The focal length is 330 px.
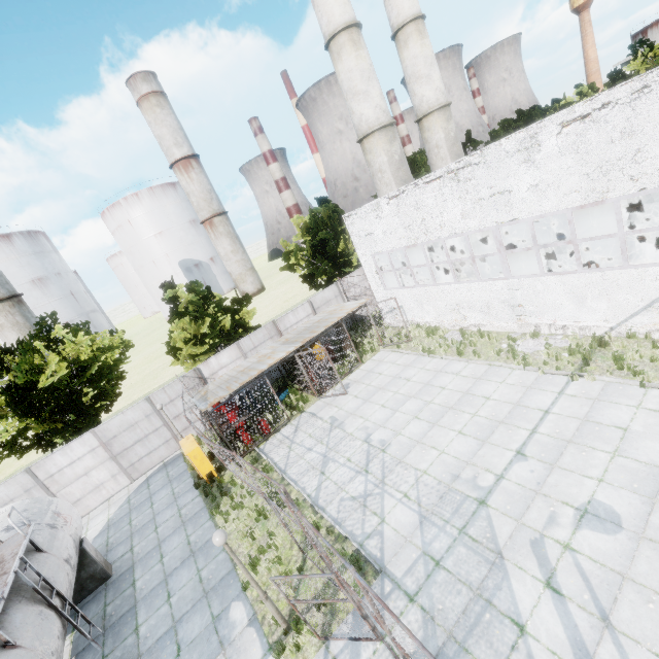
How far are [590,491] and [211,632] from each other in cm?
1039

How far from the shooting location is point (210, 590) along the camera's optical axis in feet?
32.8

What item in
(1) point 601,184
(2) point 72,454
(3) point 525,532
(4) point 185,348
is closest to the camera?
(3) point 525,532

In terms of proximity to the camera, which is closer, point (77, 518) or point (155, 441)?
point (77, 518)

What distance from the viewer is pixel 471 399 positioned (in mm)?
12773

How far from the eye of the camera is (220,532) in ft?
23.1

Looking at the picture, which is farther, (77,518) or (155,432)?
(155,432)

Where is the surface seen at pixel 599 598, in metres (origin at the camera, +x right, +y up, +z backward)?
(5.15, -5.13, -6.27)

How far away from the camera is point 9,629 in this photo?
286 inches

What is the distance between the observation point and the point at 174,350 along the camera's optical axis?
21.4 m

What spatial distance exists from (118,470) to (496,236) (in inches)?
872

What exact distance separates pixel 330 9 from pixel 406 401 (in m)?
24.6

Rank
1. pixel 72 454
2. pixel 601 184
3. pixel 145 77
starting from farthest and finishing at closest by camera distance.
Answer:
pixel 145 77 → pixel 72 454 → pixel 601 184

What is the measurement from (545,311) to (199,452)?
1604 cm

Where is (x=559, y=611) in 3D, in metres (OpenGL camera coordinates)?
(4.44, -5.43, -6.35)

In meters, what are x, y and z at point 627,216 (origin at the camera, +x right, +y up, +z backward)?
(13.39, 5.07, -14.80)

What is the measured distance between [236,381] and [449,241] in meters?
19.7

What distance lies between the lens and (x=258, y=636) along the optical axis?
823 cm

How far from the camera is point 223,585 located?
9969 mm

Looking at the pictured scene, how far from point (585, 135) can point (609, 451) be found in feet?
30.9

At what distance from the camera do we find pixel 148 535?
44.4 feet

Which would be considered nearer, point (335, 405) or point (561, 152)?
point (561, 152)

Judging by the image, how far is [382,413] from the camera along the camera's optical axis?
1432 centimetres
